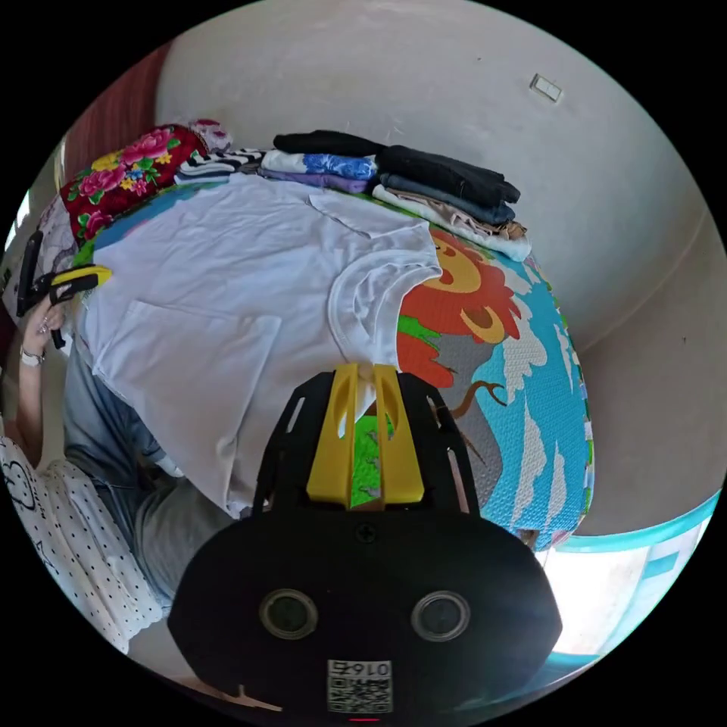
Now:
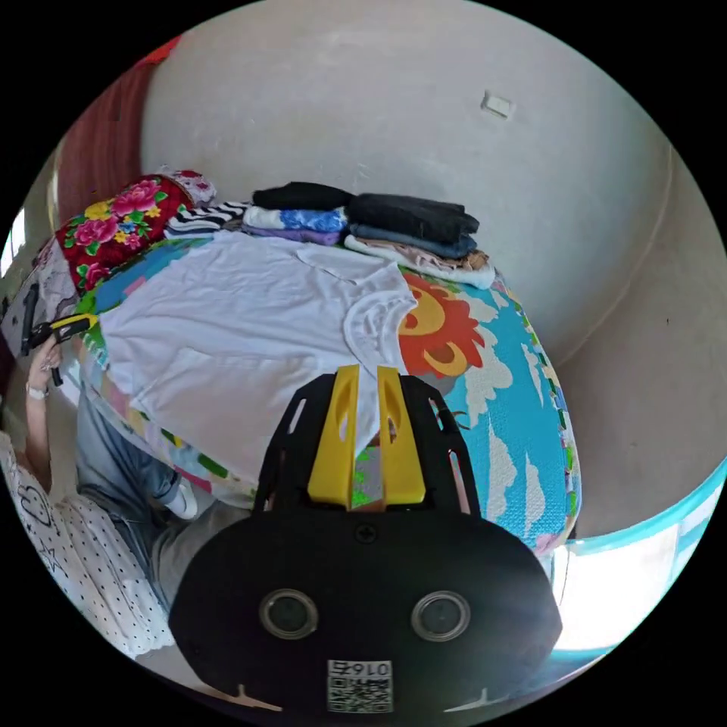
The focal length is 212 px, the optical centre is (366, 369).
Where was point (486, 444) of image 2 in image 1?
[521, 424]
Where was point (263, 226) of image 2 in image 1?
[283, 169]
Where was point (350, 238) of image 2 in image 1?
[379, 188]
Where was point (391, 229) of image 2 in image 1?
[427, 184]
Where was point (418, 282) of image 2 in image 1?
[451, 241]
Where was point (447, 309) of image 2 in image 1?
[482, 272]
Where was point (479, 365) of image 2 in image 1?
[516, 337]
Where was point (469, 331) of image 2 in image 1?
[505, 299]
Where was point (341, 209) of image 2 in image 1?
[372, 157]
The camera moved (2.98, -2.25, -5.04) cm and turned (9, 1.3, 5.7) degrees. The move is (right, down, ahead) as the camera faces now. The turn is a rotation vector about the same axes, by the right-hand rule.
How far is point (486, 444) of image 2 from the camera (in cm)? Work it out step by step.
In image 1: (521, 424)
Lens distortion: too large to triangulate
Depth ≈ 27.5 cm
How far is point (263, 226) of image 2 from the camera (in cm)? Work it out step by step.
In image 1: (283, 169)
Lens distortion: too large to triangulate
Depth ≈ 62.5 cm
